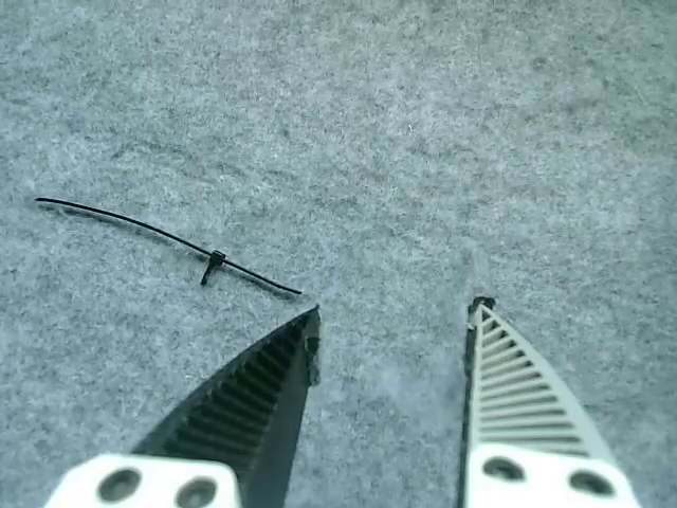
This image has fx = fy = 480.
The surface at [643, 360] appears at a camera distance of 0.17 metres.
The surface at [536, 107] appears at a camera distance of 0.20 metres.
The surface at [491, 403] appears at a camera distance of 0.09 metres.
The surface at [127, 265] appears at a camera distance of 0.18 metres.
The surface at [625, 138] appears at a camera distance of 0.19 metres.
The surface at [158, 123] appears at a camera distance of 0.20 metres.
